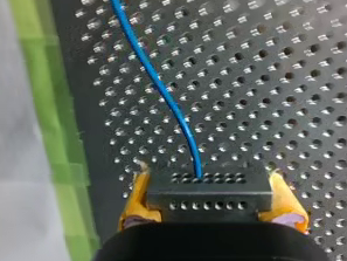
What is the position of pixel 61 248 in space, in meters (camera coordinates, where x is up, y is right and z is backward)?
(-0.140, -0.132, -0.429)

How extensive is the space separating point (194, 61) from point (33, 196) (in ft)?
0.805

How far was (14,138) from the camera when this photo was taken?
1.280 feet

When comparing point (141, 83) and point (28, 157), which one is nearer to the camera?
point (141, 83)

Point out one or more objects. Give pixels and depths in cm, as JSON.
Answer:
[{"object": "connector", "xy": [209, 189], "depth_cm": 12.2}]

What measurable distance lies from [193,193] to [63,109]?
10.36 inches

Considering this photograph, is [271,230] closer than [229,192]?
Yes

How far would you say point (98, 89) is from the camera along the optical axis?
336mm

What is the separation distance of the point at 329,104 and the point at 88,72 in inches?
8.47

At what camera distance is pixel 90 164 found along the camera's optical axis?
0.370m

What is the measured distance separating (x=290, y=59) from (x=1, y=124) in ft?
0.984

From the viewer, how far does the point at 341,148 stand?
29.2 centimetres

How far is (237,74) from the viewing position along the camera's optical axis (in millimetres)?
294

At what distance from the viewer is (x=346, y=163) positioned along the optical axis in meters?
0.296

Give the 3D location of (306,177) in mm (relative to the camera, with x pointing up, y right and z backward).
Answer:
(-42, 121, -311)

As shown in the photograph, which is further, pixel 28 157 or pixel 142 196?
pixel 28 157

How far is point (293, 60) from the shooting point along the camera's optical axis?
277 millimetres

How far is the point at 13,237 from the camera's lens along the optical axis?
1.469ft
